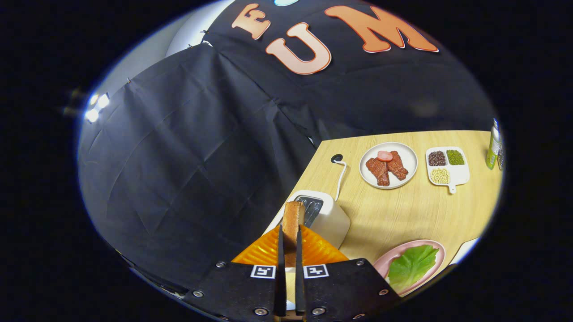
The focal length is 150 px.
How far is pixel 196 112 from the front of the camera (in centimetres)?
70.7

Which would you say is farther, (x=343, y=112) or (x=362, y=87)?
(x=343, y=112)

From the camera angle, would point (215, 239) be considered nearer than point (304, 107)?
Yes

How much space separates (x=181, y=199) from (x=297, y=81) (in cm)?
104.7

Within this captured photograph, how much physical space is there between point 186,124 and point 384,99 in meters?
1.075

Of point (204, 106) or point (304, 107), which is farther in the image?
point (304, 107)

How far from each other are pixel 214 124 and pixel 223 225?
27.99 inches

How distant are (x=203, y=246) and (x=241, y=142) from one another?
0.814 metres

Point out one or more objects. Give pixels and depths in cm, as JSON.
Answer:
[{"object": "toasted bread slice", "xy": [293, 221], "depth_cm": 14.8}, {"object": "white plate", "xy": [409, 172], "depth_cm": 35.9}, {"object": "white toaster", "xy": [329, 219], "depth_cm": 27.0}, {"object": "wooden table", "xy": [403, 214], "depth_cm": 29.8}, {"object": "pink plate", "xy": [386, 261], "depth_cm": 20.8}]

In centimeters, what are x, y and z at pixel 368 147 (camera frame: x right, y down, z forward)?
(33.9, -9.6, 58.4)

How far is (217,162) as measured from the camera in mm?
789

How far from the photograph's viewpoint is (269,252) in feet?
0.296

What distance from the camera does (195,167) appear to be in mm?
712

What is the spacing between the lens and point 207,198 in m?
0.737

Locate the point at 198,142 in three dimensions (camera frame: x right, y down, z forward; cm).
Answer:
(-53.8, -16.2, 72.6)

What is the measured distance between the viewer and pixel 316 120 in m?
1.001

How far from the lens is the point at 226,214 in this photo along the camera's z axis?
0.793 metres

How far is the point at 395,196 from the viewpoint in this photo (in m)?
0.354
